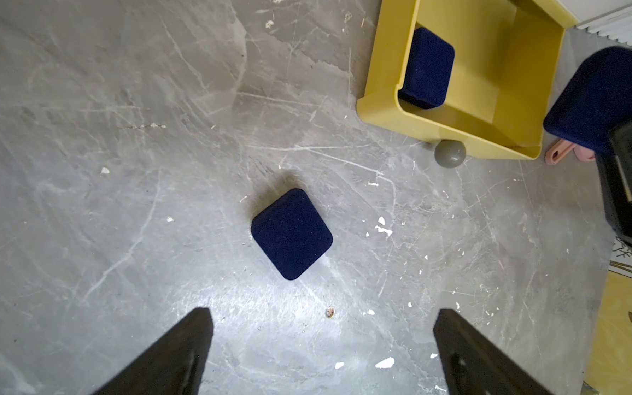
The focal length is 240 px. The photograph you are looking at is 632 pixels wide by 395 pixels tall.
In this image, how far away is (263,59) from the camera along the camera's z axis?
0.191 metres

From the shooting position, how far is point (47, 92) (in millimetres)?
148

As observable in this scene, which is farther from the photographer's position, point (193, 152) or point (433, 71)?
point (433, 71)

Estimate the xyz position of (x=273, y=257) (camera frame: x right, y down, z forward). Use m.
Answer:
(-0.034, 0.044, 0.191)

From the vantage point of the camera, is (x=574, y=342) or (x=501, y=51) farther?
(x=574, y=342)

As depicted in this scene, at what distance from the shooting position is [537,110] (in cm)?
25.0

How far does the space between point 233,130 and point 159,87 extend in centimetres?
5.6

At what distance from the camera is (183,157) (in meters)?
0.179

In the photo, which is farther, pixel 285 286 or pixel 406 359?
pixel 406 359

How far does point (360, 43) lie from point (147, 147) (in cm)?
20.0

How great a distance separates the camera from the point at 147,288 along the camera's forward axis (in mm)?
182

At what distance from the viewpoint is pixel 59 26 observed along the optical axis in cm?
14.6

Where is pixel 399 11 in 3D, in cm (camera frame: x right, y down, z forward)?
(6.8, -14.3, 18.7)

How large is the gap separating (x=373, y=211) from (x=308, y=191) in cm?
7.6

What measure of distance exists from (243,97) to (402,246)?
21.7 centimetres

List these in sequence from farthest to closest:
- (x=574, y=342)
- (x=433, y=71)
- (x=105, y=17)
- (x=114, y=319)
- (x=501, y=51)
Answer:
(x=574, y=342)
(x=501, y=51)
(x=433, y=71)
(x=114, y=319)
(x=105, y=17)

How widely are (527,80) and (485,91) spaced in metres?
0.040

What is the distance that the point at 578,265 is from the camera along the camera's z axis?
43.7 centimetres

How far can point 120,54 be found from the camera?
0.158m

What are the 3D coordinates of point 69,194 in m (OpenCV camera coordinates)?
(-0.162, -0.002, 0.158)

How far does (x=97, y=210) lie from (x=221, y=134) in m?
0.096

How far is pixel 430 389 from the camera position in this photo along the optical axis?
31.6 cm

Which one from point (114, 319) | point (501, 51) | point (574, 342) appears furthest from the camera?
point (574, 342)
